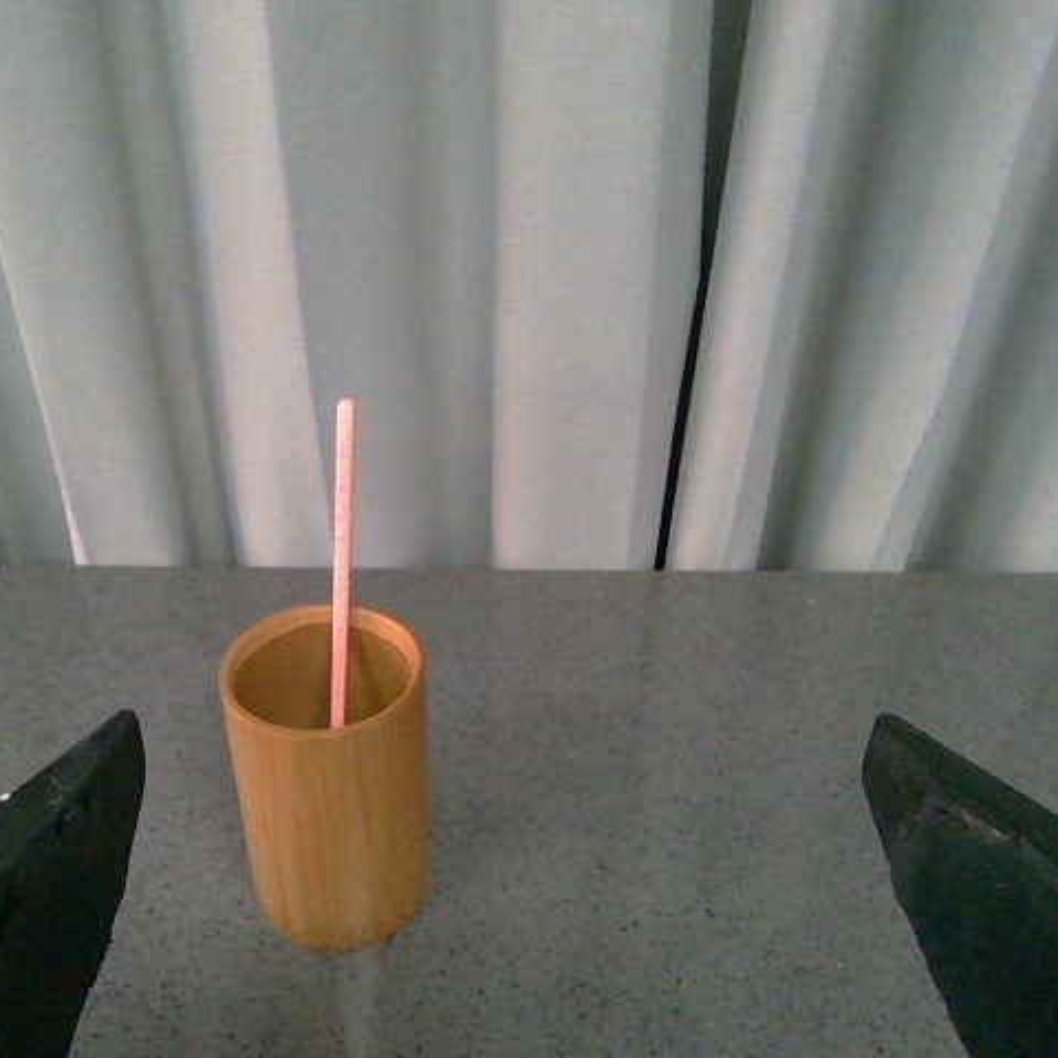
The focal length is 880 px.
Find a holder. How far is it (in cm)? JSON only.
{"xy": [329, 838], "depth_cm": 34.0}
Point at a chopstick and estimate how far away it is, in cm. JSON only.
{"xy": [344, 554], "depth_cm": 37.0}
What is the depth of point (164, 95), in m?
0.53
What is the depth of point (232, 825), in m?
0.44
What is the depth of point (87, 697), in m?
0.53
